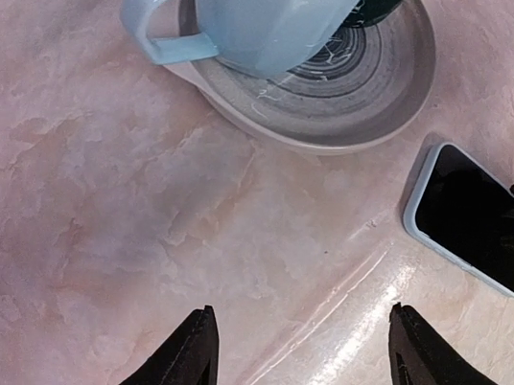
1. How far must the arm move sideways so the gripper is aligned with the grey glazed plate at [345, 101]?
Approximately 3.0 cm right.
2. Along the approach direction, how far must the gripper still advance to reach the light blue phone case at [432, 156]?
The light blue phone case at [432, 156]: 14.9 cm.
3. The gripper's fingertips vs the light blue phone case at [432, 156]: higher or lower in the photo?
In the photo, the gripper's fingertips appear lower than the light blue phone case at [432, 156].
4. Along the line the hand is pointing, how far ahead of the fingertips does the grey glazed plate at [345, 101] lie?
14.8 cm forward.
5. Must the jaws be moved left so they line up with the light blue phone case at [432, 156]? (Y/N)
N
